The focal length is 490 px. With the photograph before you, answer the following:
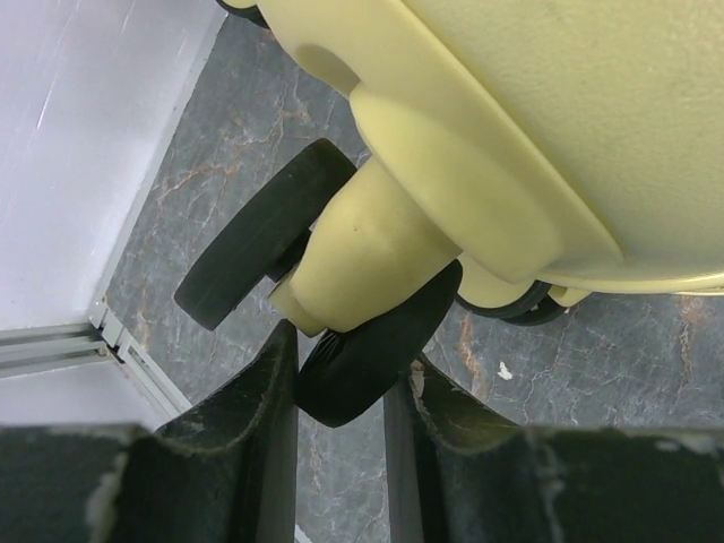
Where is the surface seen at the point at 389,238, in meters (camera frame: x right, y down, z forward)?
(0.005, -0.006, 0.095)

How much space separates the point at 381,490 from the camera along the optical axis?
0.313 meters

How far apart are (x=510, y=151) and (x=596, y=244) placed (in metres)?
0.022

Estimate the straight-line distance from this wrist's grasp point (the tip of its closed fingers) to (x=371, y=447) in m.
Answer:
0.192

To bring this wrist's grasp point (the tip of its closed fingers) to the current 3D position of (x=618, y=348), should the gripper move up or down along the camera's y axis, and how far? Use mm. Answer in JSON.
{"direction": "down", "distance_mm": 20}

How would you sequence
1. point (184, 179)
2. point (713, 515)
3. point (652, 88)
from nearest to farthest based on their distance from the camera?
point (713, 515)
point (652, 88)
point (184, 179)

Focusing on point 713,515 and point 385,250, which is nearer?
point 713,515

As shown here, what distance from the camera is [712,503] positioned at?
32 millimetres

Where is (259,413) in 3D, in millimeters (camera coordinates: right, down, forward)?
(-17, 24, 82)

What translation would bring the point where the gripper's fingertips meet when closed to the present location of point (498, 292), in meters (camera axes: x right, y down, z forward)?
(0.067, -0.010, 0.073)

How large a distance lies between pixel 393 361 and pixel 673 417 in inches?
8.00

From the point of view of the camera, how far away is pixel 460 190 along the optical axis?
8.2 cm

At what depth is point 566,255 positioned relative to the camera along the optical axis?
0.086 m

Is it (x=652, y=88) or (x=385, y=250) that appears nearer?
(x=652, y=88)

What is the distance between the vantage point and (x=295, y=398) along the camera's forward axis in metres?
0.107

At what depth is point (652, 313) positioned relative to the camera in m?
0.243

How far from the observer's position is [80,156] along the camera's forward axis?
1.266 ft

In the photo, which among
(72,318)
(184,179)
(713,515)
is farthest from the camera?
(72,318)

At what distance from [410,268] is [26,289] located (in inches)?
17.31

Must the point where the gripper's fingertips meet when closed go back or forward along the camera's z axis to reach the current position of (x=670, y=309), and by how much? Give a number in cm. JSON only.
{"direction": "forward", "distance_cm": 9.0}

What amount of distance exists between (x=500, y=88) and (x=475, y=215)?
0.022 metres

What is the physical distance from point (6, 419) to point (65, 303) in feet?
0.377

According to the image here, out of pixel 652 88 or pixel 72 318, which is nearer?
pixel 652 88

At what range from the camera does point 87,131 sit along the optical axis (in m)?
0.379

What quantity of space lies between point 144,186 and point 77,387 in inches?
7.88

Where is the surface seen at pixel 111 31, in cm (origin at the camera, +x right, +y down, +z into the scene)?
(-18.2, -17.5, 34.9)

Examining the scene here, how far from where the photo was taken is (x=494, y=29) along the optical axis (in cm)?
6.4
